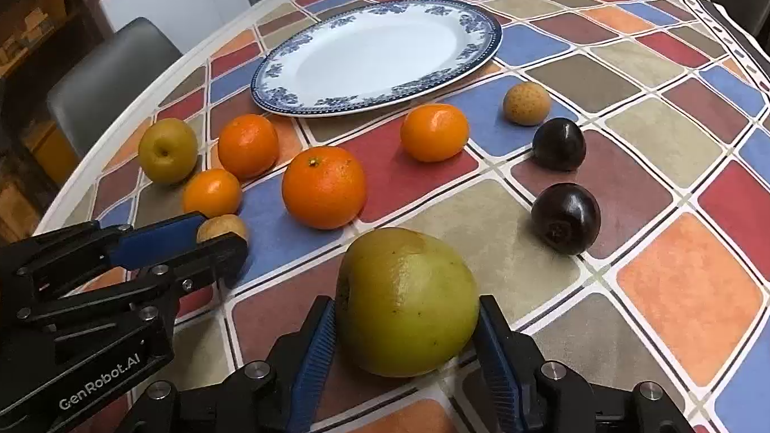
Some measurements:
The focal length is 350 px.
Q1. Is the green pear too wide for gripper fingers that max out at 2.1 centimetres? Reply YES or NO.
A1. YES

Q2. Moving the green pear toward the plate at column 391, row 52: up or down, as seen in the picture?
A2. Up

